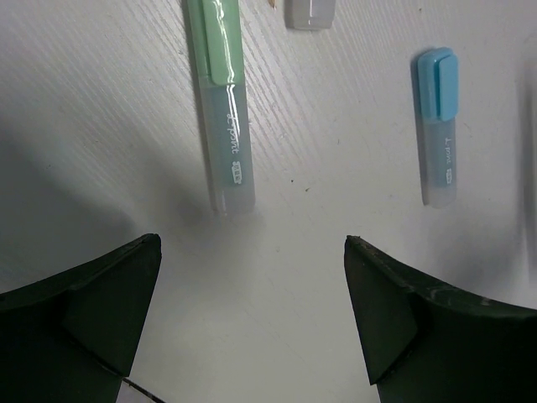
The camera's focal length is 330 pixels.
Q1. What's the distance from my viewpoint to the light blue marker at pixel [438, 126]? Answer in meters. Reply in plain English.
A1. The light blue marker at pixel [438, 126] appears at a camera distance of 0.227m.

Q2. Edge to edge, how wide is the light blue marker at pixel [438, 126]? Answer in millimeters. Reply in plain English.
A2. To grasp the light blue marker at pixel [438, 126], the gripper must open about 21mm.

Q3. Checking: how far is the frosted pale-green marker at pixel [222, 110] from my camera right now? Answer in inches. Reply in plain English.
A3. The estimated depth of the frosted pale-green marker at pixel [222, 110] from the camera is 6.5in.

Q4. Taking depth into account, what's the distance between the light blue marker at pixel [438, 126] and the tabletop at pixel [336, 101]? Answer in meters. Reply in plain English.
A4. The light blue marker at pixel [438, 126] and the tabletop at pixel [336, 101] sit about 0.081m from each other.

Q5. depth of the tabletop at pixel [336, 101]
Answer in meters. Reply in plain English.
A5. The estimated depth of the tabletop at pixel [336, 101] from the camera is 0.203m.

